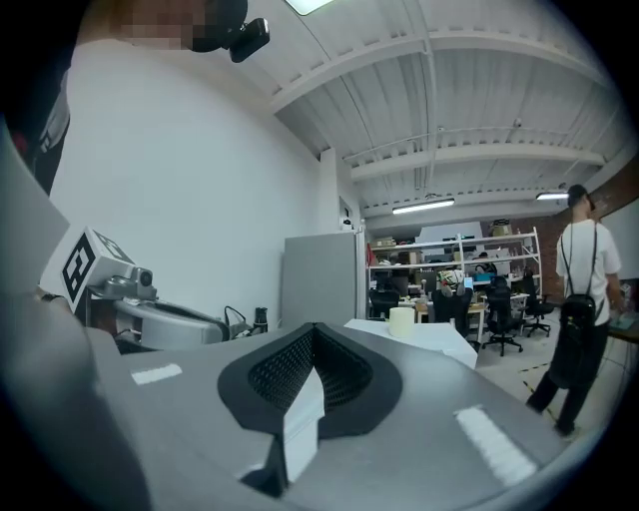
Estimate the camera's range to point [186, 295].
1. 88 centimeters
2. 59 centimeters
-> 2
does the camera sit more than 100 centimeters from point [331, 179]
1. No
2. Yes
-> 2
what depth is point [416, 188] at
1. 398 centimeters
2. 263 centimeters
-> 2
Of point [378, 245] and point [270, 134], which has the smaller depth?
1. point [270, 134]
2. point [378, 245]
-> 1
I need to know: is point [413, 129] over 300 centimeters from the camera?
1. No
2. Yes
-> 1
